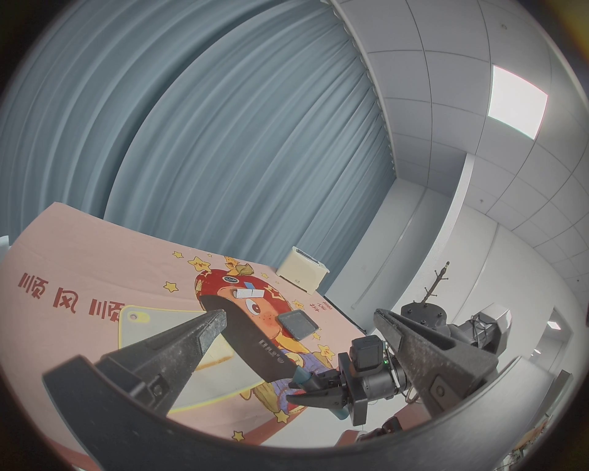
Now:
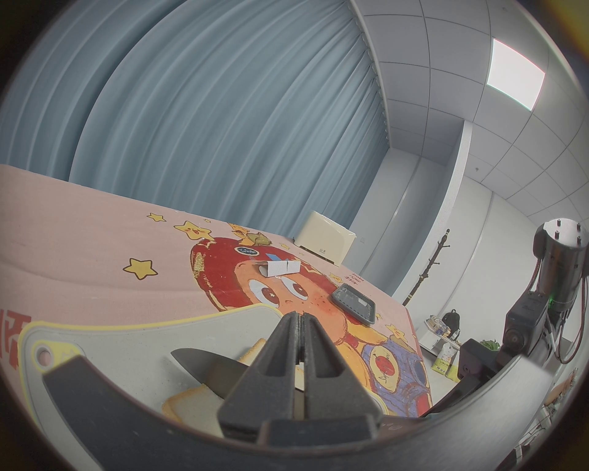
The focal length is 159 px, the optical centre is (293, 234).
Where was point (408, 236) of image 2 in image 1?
[408, 266]
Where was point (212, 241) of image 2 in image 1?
[209, 272]
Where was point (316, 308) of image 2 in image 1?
[261, 321]
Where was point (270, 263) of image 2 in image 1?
[240, 289]
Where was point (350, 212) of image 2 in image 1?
[353, 239]
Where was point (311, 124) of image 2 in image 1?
[311, 164]
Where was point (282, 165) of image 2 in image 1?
[282, 200]
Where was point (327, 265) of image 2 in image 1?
[299, 293]
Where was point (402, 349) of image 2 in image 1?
[318, 362]
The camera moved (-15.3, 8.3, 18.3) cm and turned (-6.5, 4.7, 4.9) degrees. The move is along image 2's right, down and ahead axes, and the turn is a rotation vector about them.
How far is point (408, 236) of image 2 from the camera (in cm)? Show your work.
In image 1: (408, 266)
Lens distortion: too large to triangulate
Depth by eye ≈ 235.1 cm
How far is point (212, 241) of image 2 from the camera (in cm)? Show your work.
In image 1: (209, 272)
Lens distortion: too large to triangulate
Depth by eye ≈ 29.6 cm
